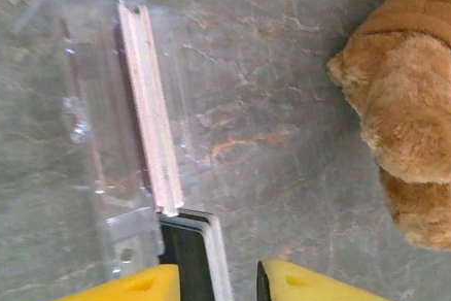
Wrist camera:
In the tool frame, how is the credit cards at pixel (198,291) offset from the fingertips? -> 0.009 metres to the left, 0.077 metres down and 0.068 metres forward.
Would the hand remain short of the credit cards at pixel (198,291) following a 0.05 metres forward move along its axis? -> Yes.
